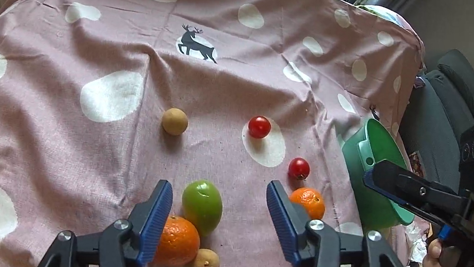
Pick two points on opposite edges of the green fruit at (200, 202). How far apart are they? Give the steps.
True span ≈ 3.9 cm
Opposite edges: (186, 186), (218, 223)
Apparent span = sqrt((218 - 186)^2 + (223 - 186)^2) = 49 px
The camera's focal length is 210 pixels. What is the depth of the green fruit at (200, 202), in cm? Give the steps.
Distance = focal length * true span / apparent span = 210 * 3.9 / 49 = 16.7 cm
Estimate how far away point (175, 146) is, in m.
0.202
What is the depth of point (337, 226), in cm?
21.4
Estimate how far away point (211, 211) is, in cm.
15.2
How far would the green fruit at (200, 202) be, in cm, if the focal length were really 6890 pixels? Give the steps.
Distance = focal length * true span / apparent span = 6890 * 3.9 / 49 = 548.4 cm
